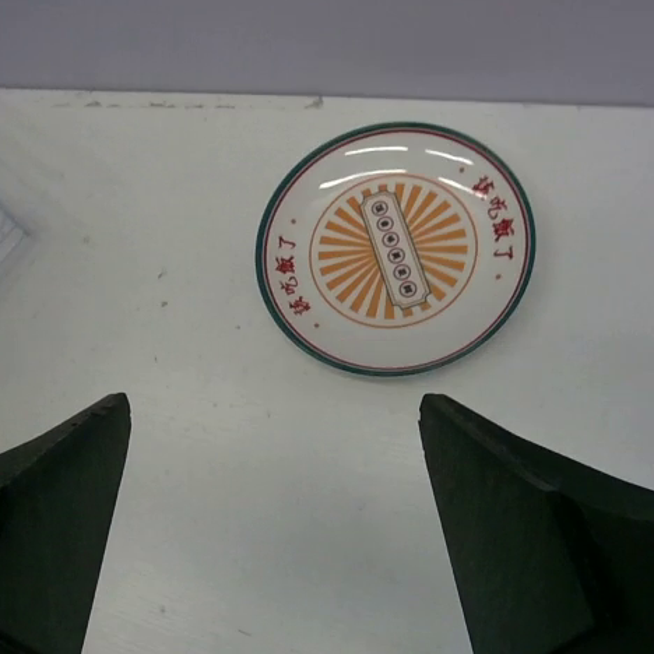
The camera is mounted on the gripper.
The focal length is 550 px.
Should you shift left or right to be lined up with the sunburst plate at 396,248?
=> right
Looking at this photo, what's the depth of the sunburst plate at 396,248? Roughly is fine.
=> 40 cm
